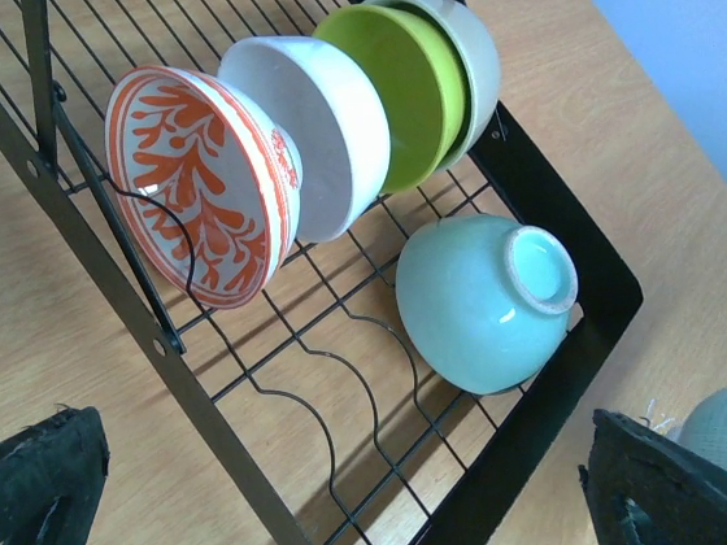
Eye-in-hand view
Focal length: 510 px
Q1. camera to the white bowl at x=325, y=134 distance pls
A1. About 23.5 cm.

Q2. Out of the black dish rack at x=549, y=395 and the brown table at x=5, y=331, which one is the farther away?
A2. The black dish rack is deeper.

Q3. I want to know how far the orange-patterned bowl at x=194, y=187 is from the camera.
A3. 27.8 cm from the camera.

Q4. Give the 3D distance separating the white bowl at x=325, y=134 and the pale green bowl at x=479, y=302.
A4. 12.5 cm or so.

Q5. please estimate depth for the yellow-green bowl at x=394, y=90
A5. The yellow-green bowl at x=394, y=90 sits about 28.9 cm away.

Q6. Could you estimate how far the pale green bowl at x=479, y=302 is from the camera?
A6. Around 28.3 cm.

